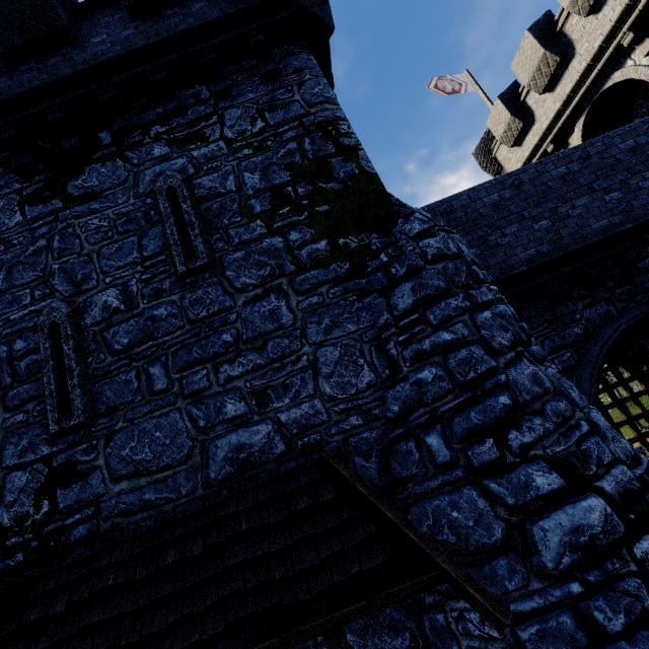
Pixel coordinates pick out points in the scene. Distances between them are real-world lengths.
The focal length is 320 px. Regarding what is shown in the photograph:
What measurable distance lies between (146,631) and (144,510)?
1330mm

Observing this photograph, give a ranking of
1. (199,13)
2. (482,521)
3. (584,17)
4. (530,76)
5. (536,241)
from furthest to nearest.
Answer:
1. (530,76)
2. (584,17)
3. (536,241)
4. (199,13)
5. (482,521)

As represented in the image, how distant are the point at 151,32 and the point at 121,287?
507 cm

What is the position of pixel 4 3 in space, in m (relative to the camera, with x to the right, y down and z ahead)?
(-5.95, -5.97, 6.04)

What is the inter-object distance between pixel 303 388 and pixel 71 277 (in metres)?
4.35

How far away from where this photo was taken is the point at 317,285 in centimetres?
494

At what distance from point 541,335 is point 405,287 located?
4.97 m

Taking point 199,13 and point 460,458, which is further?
point 199,13

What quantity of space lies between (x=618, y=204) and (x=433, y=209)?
14.2ft

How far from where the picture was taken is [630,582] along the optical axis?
3012mm

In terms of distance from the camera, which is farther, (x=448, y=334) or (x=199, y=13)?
(x=199, y=13)

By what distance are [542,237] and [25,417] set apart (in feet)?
34.9

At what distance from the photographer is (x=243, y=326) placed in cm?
487

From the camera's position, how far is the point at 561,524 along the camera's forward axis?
10.6ft

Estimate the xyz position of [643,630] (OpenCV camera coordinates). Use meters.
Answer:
(2.85, 2.73, 2.90)

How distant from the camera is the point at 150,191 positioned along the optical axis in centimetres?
575

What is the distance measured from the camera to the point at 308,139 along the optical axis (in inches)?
226

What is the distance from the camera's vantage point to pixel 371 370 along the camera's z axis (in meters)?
4.50

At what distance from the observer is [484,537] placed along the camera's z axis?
341 cm

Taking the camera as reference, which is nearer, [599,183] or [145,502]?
[145,502]

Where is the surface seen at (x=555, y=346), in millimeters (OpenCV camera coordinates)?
(5343, 505, 7516)

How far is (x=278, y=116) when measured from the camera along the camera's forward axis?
596 cm

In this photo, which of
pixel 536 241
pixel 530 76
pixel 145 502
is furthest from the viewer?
pixel 530 76
